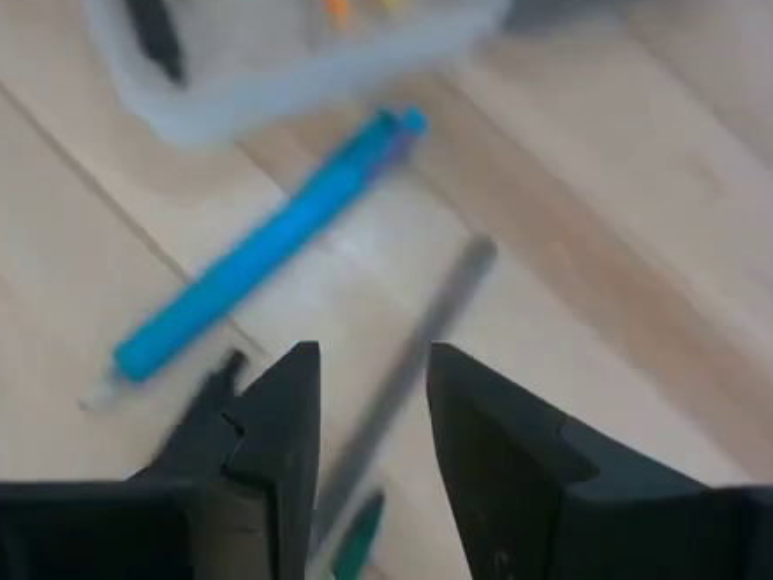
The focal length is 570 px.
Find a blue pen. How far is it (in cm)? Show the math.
Position in the image: (375, 148)
Edges: (85, 406), (418, 112)
Apparent size = sqrt((418 - 85)^2 + (406 - 112)^2) = 444 px
Physical size: about 14.8 cm
Distance from the camera = focal length * physical size / apparent size = 570 * 14.8 / 444 = 19.0 cm
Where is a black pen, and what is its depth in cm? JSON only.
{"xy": [152, 23], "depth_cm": 20.0}
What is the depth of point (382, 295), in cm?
19.6
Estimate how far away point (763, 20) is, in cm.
25.1
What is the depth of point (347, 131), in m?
0.21
